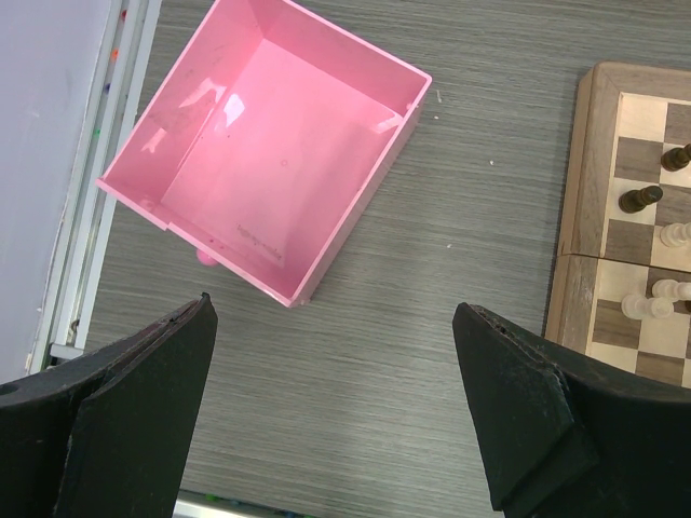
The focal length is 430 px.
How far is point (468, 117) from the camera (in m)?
0.328
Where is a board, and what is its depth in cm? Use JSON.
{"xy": [632, 107], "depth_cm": 29.5}
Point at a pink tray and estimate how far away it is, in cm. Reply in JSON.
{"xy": [279, 121], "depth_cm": 33.3}
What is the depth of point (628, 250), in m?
0.286
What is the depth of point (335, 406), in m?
0.317
